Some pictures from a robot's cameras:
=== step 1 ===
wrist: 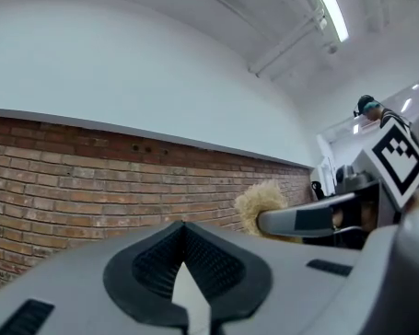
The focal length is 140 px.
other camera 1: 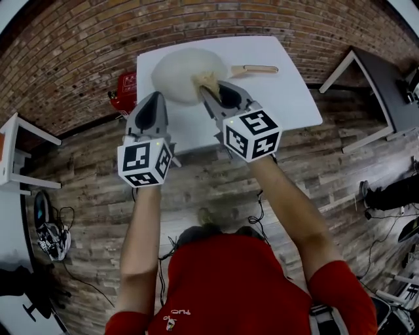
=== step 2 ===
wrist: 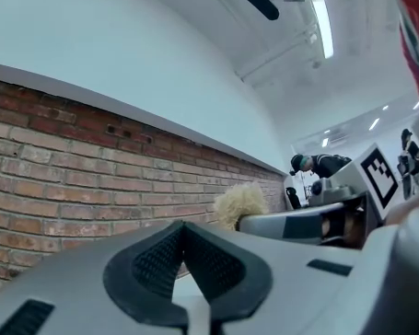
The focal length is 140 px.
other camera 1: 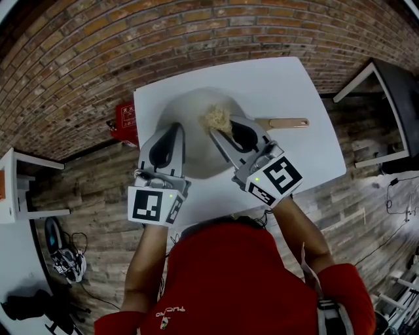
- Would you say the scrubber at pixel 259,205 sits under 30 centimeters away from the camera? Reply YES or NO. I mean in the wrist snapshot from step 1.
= YES
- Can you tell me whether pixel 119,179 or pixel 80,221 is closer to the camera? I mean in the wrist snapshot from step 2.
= pixel 80,221
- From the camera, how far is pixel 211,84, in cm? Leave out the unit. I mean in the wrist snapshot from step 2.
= 108.9
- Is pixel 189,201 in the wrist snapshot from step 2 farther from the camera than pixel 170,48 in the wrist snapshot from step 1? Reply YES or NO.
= NO
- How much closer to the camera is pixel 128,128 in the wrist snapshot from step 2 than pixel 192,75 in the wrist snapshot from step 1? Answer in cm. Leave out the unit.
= 46.1
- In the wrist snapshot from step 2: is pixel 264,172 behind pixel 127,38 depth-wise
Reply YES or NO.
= YES
